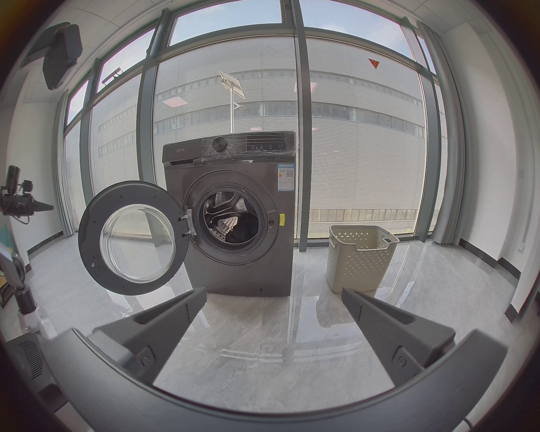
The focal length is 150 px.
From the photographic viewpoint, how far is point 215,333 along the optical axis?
1.757 ft

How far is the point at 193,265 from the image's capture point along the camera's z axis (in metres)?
0.708

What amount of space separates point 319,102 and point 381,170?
80.3 centimetres

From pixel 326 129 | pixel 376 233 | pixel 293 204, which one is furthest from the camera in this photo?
pixel 326 129

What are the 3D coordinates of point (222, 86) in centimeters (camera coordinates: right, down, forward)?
(-41.0, -109.1, 95.0)

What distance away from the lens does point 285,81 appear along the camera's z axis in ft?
3.055

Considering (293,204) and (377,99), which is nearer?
(293,204)

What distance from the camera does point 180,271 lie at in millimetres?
949

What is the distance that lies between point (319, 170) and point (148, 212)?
1132 millimetres

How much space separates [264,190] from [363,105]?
1.190 meters

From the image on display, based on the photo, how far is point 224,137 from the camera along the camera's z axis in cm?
51.7

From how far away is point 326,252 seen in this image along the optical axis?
1.214 meters

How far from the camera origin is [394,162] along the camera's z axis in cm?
106.6

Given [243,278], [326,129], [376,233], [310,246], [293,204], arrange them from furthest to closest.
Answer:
1. [310,246]
2. [326,129]
3. [376,233]
4. [243,278]
5. [293,204]

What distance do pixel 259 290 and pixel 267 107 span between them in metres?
1.305

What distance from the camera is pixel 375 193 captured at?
1.173 meters

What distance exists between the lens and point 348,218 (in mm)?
1260

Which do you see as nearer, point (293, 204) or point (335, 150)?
point (293, 204)

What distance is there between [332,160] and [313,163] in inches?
6.41

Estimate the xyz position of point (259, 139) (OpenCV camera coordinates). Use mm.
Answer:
(-42, -291, 515)

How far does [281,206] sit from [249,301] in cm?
56.1

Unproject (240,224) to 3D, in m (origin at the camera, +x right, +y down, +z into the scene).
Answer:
(-0.143, 0.039, 0.683)

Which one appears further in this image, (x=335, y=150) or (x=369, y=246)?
(x=335, y=150)
